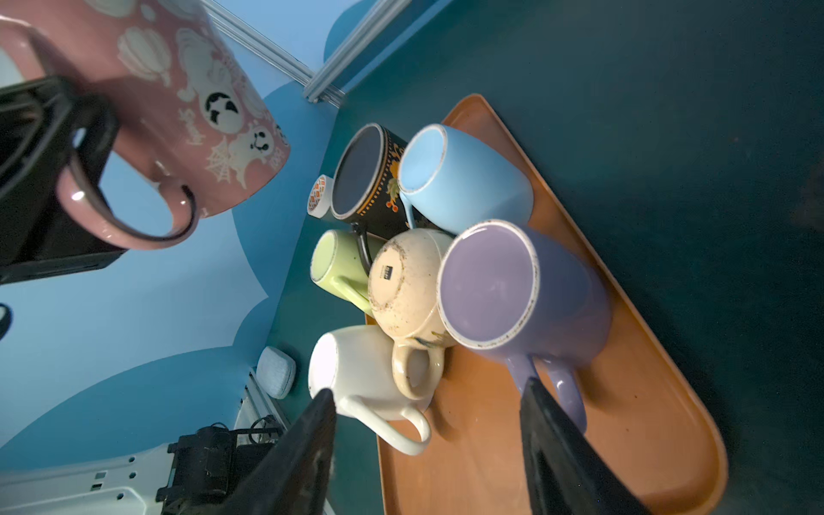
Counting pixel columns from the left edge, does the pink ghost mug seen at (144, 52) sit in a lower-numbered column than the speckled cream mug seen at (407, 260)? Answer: yes
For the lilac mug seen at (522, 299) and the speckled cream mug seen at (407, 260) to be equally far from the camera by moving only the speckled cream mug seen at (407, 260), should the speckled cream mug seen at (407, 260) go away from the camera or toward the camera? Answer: toward the camera
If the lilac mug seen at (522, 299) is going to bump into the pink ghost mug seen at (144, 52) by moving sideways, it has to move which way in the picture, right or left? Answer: left
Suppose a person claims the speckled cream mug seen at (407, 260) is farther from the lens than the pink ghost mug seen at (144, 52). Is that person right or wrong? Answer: right
